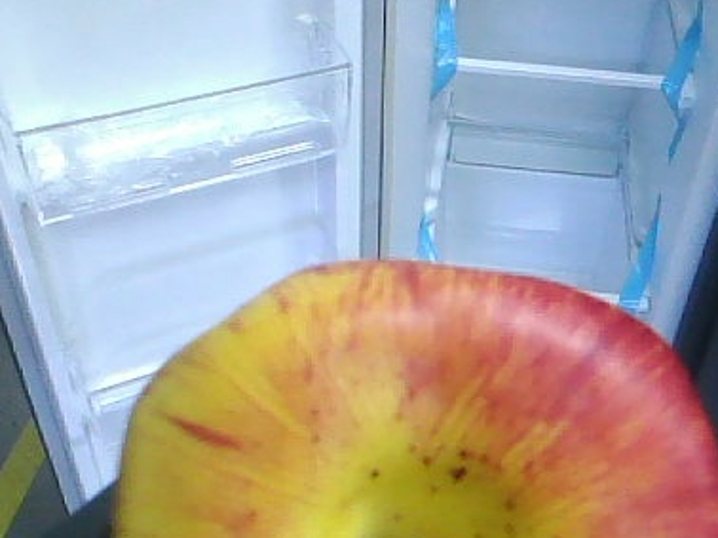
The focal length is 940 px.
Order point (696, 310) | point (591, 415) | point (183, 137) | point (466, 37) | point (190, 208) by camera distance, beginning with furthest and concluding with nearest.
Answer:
point (466, 37)
point (696, 310)
point (190, 208)
point (183, 137)
point (591, 415)

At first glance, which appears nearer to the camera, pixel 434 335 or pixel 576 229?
pixel 434 335

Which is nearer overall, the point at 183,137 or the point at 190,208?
the point at 183,137

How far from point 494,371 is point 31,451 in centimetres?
146.1

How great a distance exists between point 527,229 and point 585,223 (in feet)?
0.29

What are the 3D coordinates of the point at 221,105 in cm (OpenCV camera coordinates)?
(-11.1, -13.2, 77.8)

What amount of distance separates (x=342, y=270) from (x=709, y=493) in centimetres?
4.5

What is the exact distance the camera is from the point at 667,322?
1.12m

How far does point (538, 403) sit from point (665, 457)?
1.4cm

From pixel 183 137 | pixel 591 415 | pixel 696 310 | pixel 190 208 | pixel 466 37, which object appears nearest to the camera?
pixel 591 415

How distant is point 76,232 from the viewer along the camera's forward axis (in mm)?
839

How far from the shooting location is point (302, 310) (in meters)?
0.10

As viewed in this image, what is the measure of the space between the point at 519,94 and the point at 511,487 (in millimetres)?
1417

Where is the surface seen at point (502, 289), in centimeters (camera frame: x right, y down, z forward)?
(1.5, 0.2, 9.9)

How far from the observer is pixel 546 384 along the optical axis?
0.306 feet

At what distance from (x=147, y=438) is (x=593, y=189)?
138.1 centimetres

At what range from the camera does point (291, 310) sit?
0.10 meters

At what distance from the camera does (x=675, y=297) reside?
1104 mm

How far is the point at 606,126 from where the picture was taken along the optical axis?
1.47 m

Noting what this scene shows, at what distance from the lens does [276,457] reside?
0.09 metres

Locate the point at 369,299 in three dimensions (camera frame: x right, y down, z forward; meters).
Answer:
(0.001, 0.003, 0.099)

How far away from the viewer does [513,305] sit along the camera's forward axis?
0.10 meters
